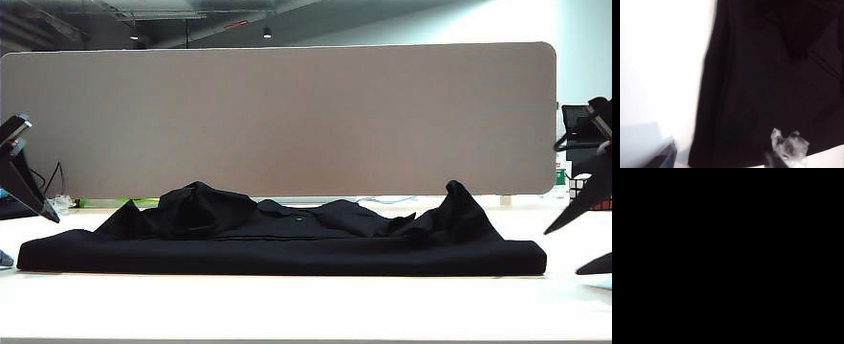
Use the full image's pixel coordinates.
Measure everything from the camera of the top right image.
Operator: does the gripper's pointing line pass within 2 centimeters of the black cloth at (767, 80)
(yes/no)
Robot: No
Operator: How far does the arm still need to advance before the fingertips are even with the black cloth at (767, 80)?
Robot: 0.086 meters ahead.
